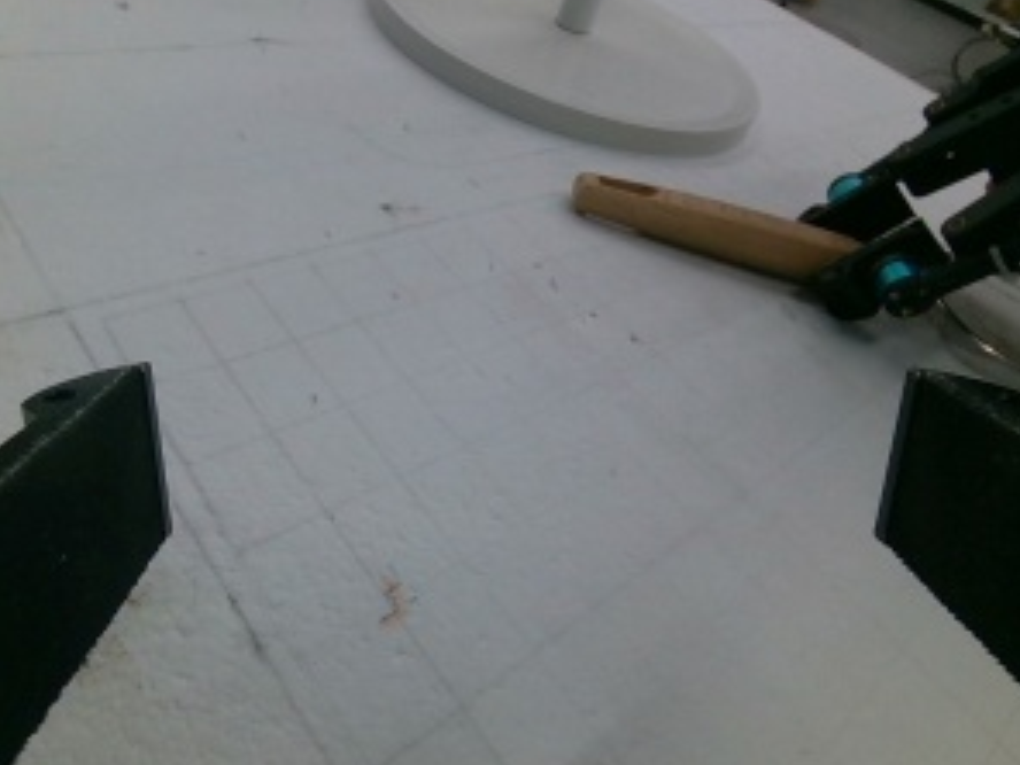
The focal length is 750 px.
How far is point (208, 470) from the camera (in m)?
0.16
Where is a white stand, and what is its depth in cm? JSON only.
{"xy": [608, 74], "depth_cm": 35.4}
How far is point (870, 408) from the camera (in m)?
0.24
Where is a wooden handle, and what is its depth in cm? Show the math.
Location: (749, 239)
Edge pixels: (572, 192), (832, 261)
Apparent span = √((832 − 572)² + (261 − 192)²) = 269 px
True span ≈ 9.8 cm
Distance = focal length × true span / apparent span = 750 × 9.8 / 269 = 27.3 cm
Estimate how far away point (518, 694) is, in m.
0.14
